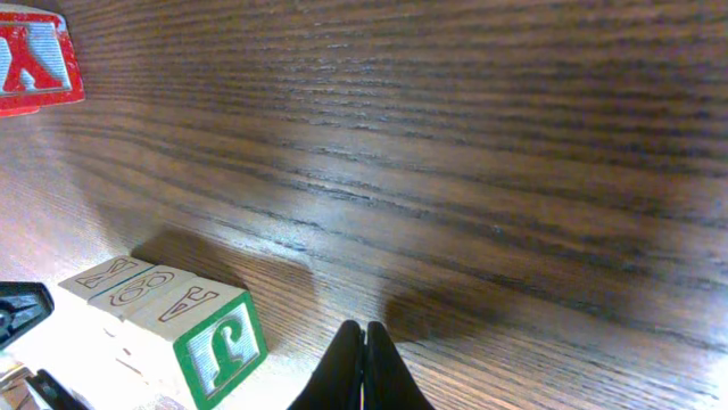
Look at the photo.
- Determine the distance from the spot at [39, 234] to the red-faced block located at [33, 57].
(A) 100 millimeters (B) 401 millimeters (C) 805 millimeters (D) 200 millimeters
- D
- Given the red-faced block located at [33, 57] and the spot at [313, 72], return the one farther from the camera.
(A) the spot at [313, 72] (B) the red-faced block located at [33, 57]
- B
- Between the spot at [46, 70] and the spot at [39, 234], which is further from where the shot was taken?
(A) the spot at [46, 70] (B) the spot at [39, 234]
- B
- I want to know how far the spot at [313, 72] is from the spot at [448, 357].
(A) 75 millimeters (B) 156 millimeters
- A
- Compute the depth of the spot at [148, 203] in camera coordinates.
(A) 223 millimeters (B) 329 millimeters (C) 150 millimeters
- C
